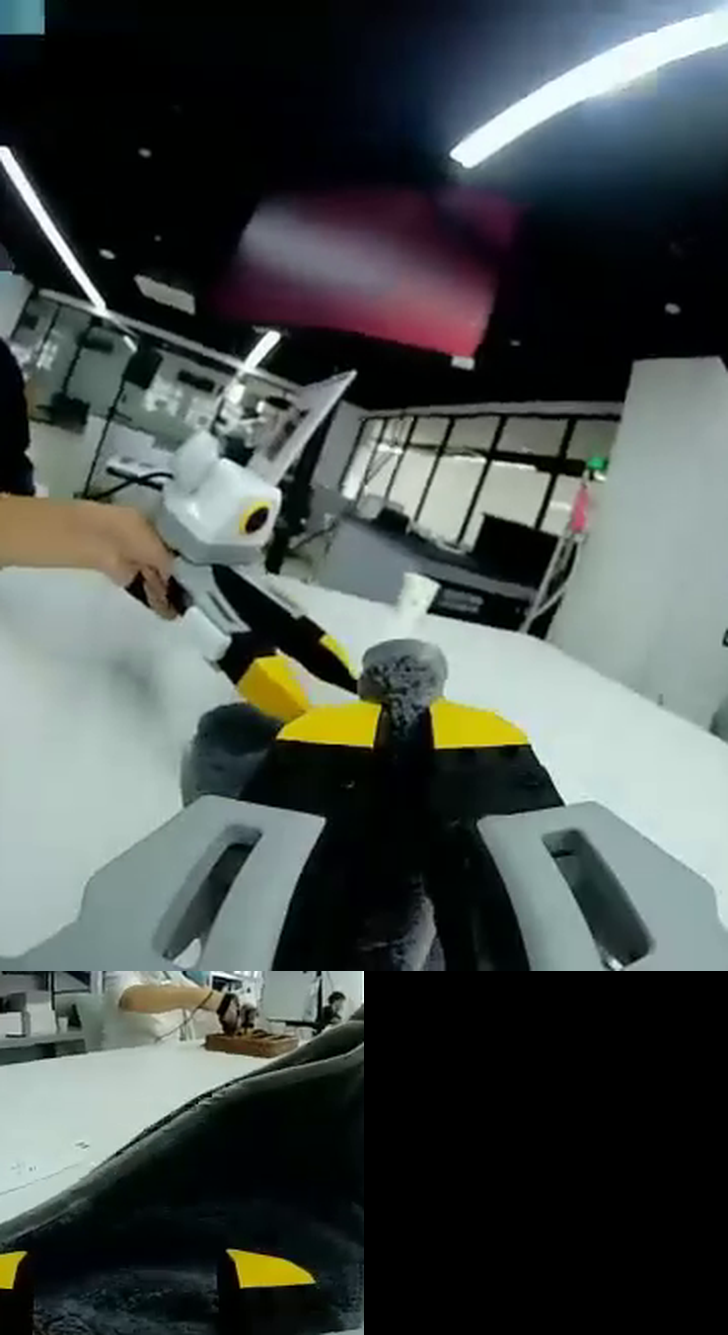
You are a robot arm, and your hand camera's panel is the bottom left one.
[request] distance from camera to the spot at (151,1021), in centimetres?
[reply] 132.3 centimetres
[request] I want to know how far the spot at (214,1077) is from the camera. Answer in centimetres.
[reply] 77.4 centimetres
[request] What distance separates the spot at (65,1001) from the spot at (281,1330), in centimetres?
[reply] 288.6 centimetres
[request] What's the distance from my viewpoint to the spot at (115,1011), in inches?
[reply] 51.4 inches
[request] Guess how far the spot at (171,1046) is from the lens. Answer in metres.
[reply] 1.237 metres
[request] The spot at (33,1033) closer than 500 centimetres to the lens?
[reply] Yes
